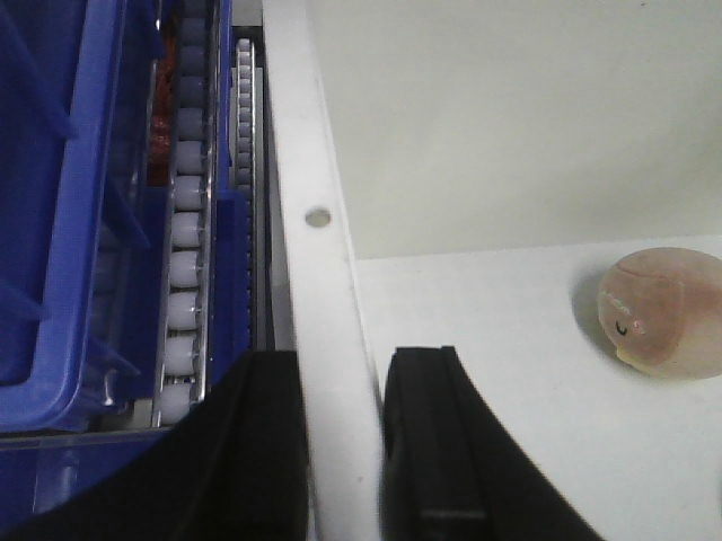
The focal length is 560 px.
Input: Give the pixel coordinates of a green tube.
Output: No green tube in view, so I can't say.
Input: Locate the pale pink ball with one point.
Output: x=662, y=310
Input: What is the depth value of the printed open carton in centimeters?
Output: I don't see any printed open carton in this image.
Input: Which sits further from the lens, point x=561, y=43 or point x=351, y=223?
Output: Measured from the camera, the farther of point x=351, y=223 and point x=561, y=43 is point x=351, y=223.
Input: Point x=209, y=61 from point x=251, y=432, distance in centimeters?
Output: The real-world distance between point x=209, y=61 and point x=251, y=432 is approximately 49.0 centimetres.
